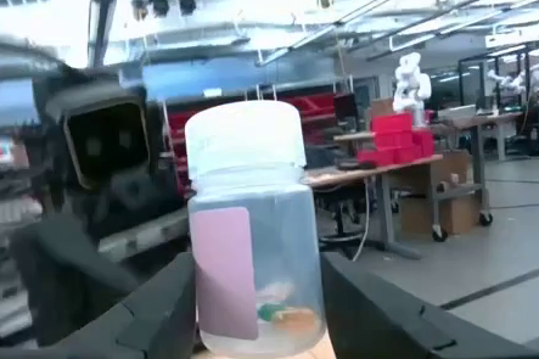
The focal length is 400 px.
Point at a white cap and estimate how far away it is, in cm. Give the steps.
Pixel: (245, 133)
Opposite edges: (186, 144), (301, 131)
Size in pixels = √((301 - 186)² + (144 - 131)²) = 116 px
Actual size ≈ 3.1 cm
Distance = focal length · actual size / size in pixels = 400 · 3.1 / 116 = 10.7 cm
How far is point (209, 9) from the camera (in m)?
4.813
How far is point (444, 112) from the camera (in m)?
3.310
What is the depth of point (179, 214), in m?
0.222
